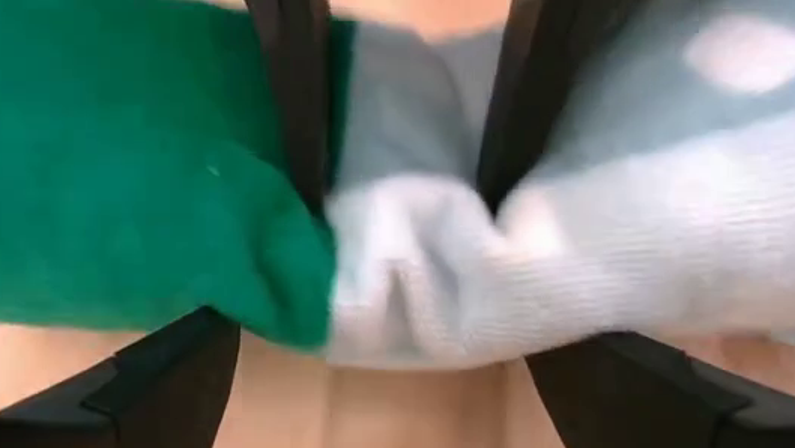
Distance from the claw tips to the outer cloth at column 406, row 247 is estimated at 1 in.
